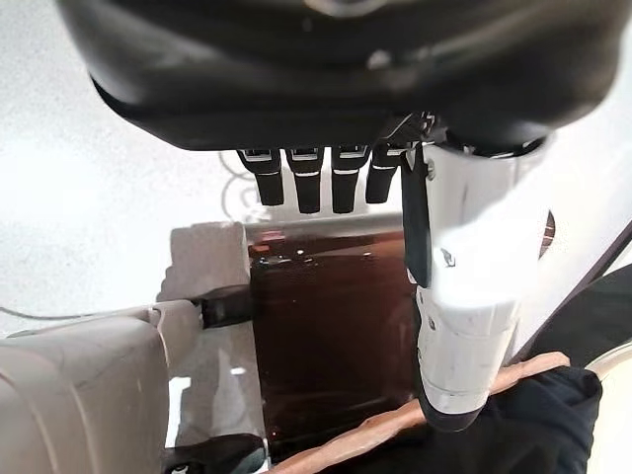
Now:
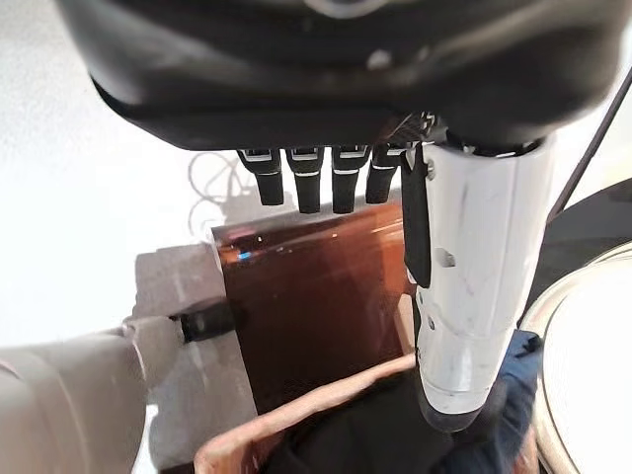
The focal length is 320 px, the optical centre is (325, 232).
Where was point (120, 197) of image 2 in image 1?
[164, 168]
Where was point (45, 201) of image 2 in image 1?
[93, 162]
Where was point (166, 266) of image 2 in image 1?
[198, 242]
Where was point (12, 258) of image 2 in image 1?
[54, 212]
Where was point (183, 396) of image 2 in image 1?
[193, 377]
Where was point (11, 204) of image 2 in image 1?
[61, 160]
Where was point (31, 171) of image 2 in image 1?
[84, 130]
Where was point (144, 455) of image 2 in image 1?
hidden
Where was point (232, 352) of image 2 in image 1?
[246, 343]
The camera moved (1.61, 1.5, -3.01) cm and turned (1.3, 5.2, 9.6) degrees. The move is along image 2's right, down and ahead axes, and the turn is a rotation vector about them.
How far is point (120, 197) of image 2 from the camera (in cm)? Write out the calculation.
Match in image 1: (164, 168)
Lens distortion: small
With the camera's turn undone = (164, 168) rotated by (-1.3, -5.2, -9.6) degrees = (118, 204)
Parallax in y = 204 - 197 = 7 px, too small to triangulate
Estimated depth ≈ 51.4 cm
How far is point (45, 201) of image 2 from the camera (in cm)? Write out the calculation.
Match in image 1: (93, 162)
Lens distortion: small
With the camera's turn undone = (93, 162) rotated by (-1.3, -5.2, -9.6) degrees = (38, 210)
Parallax in y = 210 - 201 = 9 px, too small to triangulate
Estimated depth ≈ 48.7 cm
